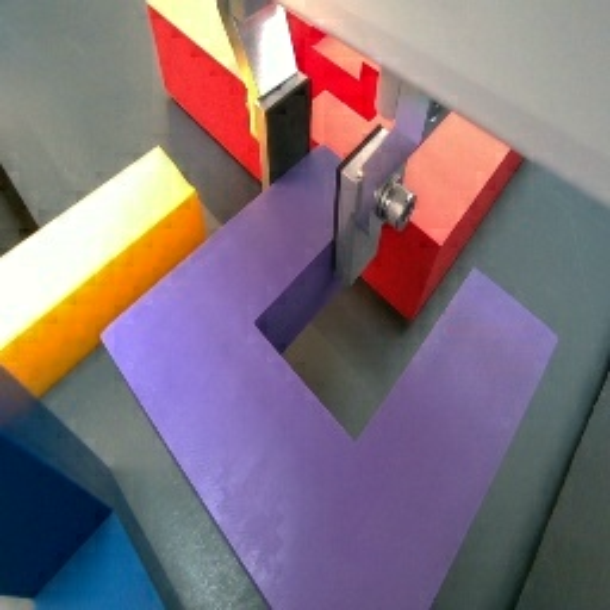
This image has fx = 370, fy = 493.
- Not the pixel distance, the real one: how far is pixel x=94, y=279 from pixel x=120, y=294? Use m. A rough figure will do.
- Roughly 0.02 m.
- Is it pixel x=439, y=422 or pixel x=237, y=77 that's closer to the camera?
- Pixel x=439, y=422.
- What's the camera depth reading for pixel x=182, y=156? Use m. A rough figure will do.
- Roughly 0.26 m.
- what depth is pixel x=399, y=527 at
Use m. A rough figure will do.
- Roughly 0.09 m.
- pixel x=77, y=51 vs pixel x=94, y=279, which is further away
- Pixel x=77, y=51.
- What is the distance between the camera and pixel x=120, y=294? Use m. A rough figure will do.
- Roughly 0.19 m.
